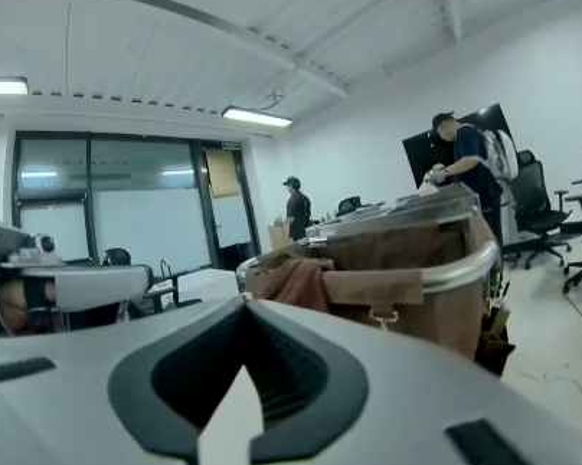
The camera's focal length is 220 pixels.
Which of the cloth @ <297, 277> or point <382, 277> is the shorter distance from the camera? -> Point <382, 277>.
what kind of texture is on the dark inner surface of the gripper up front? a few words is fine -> fine parallel ridges
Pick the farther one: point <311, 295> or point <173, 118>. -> Point <173, 118>.
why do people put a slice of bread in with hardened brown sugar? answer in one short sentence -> the sugar takes up moisture from the bread and softens again.
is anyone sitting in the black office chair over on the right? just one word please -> no
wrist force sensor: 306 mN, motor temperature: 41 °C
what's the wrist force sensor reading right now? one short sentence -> the wrist force sensor is reading 306 mN.
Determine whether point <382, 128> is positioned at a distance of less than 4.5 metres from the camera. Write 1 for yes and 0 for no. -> 1
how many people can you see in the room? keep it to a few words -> two people
